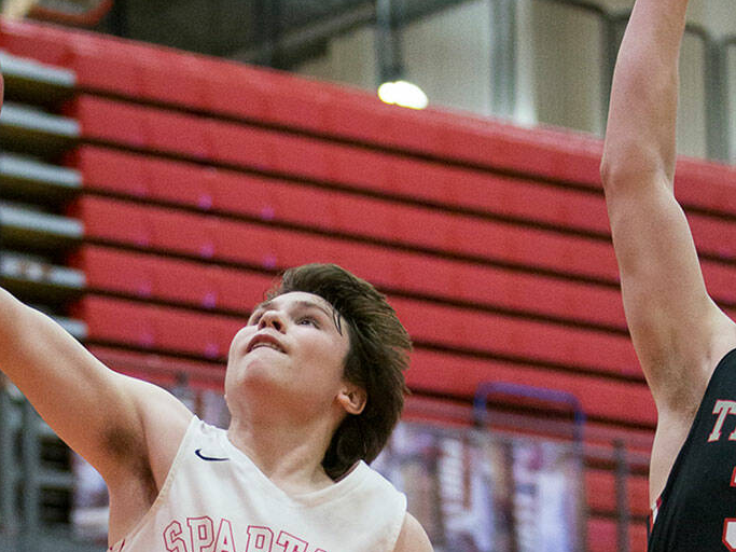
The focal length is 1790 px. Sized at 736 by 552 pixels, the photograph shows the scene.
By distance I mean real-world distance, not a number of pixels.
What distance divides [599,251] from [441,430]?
394cm

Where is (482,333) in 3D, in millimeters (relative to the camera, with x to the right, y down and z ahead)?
(813, 411, 12764)

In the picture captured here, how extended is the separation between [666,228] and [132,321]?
894 centimetres

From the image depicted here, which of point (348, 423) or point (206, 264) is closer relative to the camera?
point (348, 423)

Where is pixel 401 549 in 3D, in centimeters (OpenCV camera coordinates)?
(5, 44, 290)

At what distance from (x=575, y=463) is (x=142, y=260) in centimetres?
319

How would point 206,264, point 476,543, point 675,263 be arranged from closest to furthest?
point 675,263 → point 476,543 → point 206,264

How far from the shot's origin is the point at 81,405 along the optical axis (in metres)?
2.68

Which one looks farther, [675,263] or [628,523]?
[628,523]

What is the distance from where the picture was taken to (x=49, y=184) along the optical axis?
1156cm

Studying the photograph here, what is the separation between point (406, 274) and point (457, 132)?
1276 millimetres

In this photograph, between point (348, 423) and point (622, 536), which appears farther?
point (622, 536)

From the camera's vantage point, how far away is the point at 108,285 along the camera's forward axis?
1146 cm

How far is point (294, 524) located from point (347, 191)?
1005 centimetres

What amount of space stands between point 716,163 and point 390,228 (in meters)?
2.95

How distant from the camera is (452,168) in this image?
13.1 metres

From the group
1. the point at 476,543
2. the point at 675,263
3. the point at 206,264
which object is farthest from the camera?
the point at 206,264

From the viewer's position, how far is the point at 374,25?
1865 cm

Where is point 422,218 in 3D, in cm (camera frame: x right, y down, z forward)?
(39, -41, 1284)

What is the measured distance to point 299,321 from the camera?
3.04 m

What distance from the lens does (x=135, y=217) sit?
38.6 ft

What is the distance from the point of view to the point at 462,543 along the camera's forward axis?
9880 mm

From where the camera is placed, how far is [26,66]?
38.0ft
